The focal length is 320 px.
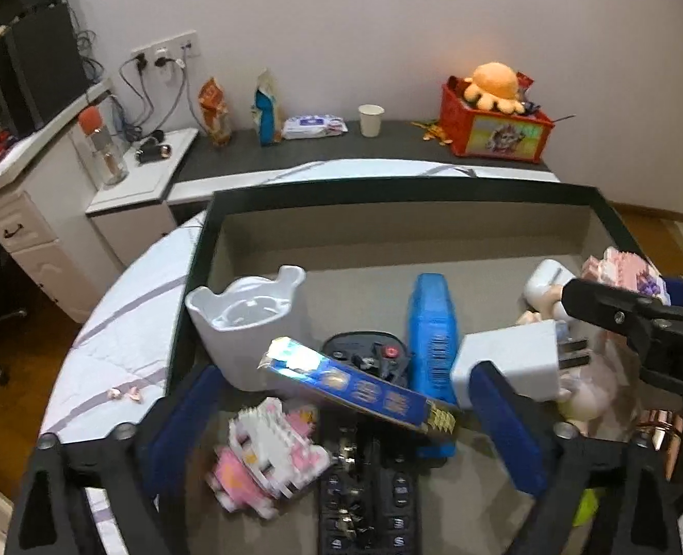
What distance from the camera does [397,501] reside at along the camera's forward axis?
11.1cm

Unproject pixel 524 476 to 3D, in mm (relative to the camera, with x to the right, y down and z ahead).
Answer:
(48, 53, 61)

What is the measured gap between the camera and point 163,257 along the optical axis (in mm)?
220

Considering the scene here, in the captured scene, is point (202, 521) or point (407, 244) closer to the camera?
point (202, 521)

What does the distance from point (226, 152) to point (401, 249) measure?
0.854m

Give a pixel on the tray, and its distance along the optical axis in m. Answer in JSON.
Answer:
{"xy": [401, 188], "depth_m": 0.182}

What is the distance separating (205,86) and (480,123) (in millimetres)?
811

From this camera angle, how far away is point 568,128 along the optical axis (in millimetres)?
966

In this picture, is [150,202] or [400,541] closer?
[400,541]

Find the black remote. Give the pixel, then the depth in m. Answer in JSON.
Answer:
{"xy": [367, 508], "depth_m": 0.103}

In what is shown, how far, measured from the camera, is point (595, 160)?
1078mm

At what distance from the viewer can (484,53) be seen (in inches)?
30.43

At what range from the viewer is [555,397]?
107 mm

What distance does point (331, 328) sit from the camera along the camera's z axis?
0.181m

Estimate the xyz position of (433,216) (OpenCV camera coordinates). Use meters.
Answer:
(0.059, -0.039, 0.197)

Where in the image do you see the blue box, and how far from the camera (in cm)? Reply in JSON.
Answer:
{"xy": [357, 391], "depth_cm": 10.9}

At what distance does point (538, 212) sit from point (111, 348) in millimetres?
316

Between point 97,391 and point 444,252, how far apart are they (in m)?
0.253

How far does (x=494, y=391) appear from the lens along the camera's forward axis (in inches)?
3.48

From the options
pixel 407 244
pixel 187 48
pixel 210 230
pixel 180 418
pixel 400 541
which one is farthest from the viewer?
pixel 187 48
